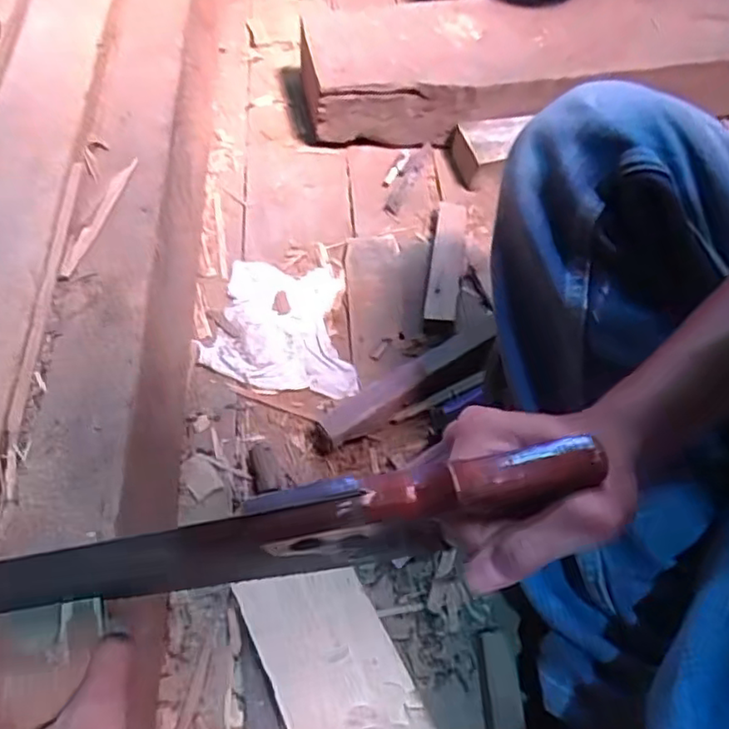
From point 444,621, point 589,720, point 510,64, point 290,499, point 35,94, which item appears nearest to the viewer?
point 290,499

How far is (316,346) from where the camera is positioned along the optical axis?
55.2 cm

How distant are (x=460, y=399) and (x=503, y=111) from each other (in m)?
0.332

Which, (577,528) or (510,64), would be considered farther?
(510,64)

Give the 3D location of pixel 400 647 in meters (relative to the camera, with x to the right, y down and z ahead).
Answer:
(0.025, 0.198, 0.436)

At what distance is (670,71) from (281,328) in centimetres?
50.5

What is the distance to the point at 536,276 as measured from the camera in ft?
1.308

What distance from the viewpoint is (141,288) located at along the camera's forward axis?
42.3 cm

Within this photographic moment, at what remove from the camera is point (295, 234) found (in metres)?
0.625

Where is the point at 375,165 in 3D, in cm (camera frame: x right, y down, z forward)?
(1.1, -21.8, 69.3)

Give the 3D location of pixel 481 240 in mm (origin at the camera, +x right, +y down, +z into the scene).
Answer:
(115, -123, 638)

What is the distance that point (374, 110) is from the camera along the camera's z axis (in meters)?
0.656

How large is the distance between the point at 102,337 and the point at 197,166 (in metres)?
0.277

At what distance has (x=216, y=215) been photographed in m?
0.638

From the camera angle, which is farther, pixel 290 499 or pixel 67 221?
pixel 67 221

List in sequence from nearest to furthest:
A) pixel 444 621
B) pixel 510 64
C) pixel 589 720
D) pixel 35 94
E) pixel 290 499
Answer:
pixel 290 499 → pixel 589 720 → pixel 444 621 → pixel 35 94 → pixel 510 64

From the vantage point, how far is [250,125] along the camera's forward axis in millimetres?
711

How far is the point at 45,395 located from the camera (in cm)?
37.7

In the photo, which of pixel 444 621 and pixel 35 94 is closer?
pixel 444 621

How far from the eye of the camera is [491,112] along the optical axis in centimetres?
67.2

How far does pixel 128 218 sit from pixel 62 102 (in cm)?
15.1

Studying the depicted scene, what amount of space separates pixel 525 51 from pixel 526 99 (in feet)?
0.186

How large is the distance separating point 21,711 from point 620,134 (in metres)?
0.427
